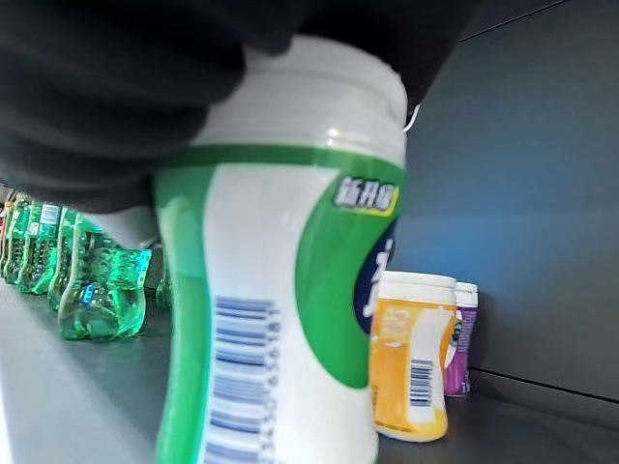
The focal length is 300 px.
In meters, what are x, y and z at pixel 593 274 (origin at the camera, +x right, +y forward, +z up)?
(0.230, 0.234, -0.021)

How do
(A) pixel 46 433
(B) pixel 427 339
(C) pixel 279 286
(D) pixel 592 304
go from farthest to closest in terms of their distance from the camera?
(D) pixel 592 304, (B) pixel 427 339, (A) pixel 46 433, (C) pixel 279 286

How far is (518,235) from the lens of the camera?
0.886 feet

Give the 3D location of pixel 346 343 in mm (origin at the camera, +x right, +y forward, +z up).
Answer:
(10, 61, -19)

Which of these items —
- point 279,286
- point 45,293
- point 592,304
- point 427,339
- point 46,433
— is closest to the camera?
point 279,286

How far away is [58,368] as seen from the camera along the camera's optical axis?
19.4 centimetres

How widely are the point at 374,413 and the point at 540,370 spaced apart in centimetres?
17.1

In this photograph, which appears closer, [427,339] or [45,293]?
[427,339]

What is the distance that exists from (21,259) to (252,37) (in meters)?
0.54

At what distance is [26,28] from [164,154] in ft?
0.08

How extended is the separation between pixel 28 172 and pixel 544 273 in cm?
32.6

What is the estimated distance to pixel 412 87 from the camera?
0.07 meters

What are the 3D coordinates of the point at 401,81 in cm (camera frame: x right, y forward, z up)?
(2.4, 6.8, 3.6)

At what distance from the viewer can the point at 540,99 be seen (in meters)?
0.27

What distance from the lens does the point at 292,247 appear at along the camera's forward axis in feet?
0.18

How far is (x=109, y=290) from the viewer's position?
0.845 ft

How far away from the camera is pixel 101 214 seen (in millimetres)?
67

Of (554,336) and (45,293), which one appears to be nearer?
(554,336)

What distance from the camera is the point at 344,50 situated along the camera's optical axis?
0.179ft

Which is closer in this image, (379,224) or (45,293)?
(379,224)

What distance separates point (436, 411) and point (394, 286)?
0.07 m

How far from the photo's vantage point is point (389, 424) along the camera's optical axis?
170 millimetres
